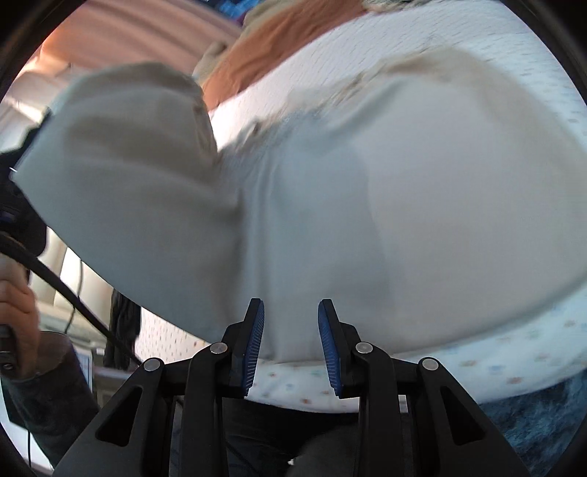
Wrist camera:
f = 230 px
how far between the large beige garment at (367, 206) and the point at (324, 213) approximately 3.5 centimeters
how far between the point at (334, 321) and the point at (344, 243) approximately 7.9 centimeters
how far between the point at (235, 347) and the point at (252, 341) approximately 0.8 centimeters
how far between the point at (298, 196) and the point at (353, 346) approximately 15.4 centimeters
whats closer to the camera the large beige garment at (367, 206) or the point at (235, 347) the point at (235, 347)
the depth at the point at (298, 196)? approximately 20.6 centimeters
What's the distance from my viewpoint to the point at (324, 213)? approximately 17.8 centimeters
